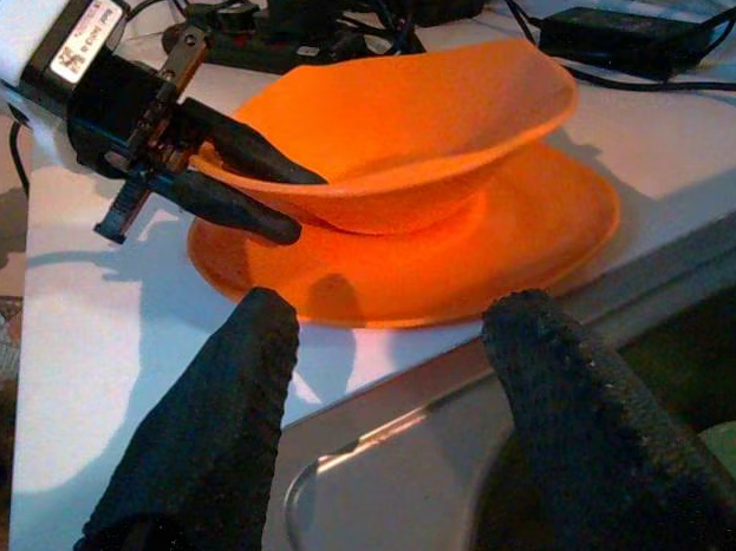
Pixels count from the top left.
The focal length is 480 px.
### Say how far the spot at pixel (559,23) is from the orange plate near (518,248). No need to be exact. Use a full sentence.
The distance from the spot at pixel (559,23) to the orange plate near (518,248) is 31 cm.

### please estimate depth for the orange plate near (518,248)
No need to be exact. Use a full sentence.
The camera is separated from the orange plate near (518,248) by 24 cm.

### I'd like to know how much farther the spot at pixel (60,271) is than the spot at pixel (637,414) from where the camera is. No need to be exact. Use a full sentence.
Relative to the spot at pixel (637,414), the spot at pixel (60,271) is further back by 21 cm.

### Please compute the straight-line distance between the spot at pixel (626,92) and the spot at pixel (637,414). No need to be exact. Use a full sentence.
The spot at pixel (637,414) lies at a distance from the spot at pixel (626,92) of about 41 cm.

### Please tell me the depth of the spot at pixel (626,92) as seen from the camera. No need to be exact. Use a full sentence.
In this image, the depth of the spot at pixel (626,92) is roughly 39 cm.

